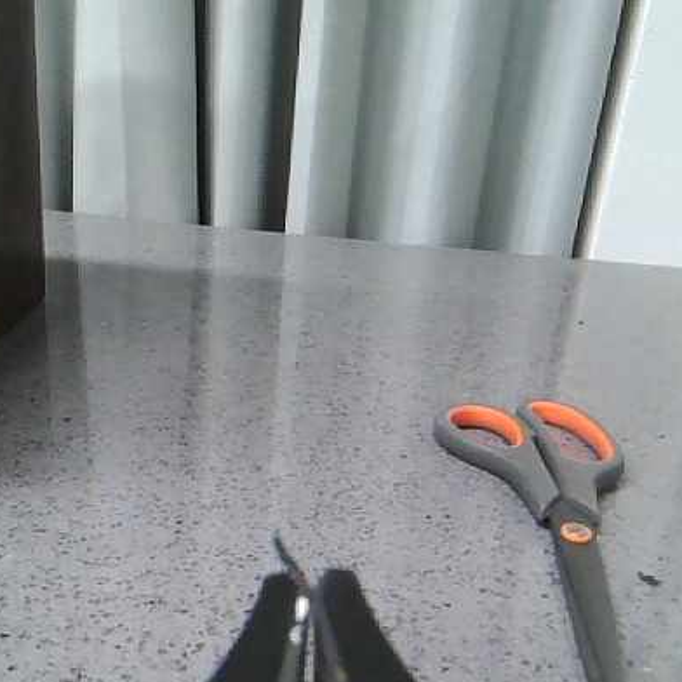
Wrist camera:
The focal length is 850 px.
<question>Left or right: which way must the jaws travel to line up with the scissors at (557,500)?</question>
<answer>Right</answer>
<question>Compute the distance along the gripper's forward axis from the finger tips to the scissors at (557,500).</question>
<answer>Around 0.191 m</answer>
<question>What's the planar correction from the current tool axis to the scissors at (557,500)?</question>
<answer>Right: 0.094 m; down: 0.079 m</answer>
